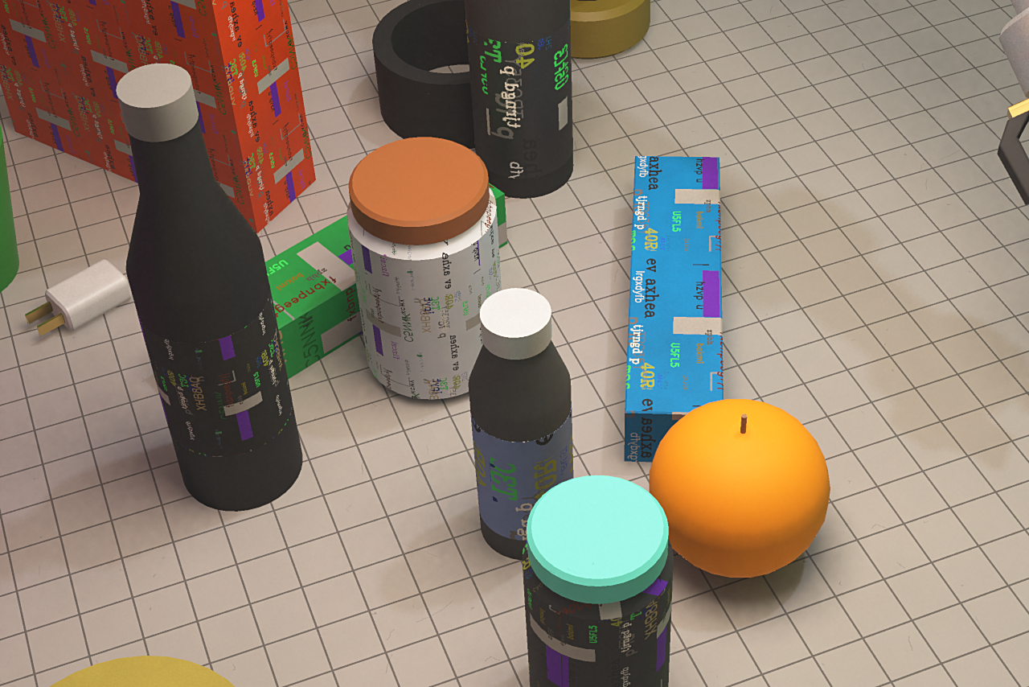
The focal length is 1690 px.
Measure how far the plug near (82, 298) and the bottle near (205, 306) are from each other. [cm]
=> Looks like 20.8 centimetres.
Measure how far pixel (534, 160) and the jar near (423, 262) are from each other. [cm]
=> Looks like 18.6 centimetres.
Measure how far pixel (748, 523) and pixel (165, 508) are from each other. [cm]
=> Looks like 28.7 centimetres.
Measure how far pixel (424, 245) and pixel (890, 220) are from each other. [cm]
=> Looks like 30.1 centimetres.
Measure how far pixel (510, 273) and pixel (568, 53) are from each other. [cm]
=> Looks like 12.5 centimetres.
Give the depth of the plug near (82, 298) relative to the camera. [cm]
=> 90.8 centimetres.
If I'm looking through this camera, how far away is the jar near (423, 262) (cm)?
=> Somewhere near 79.4 centimetres.
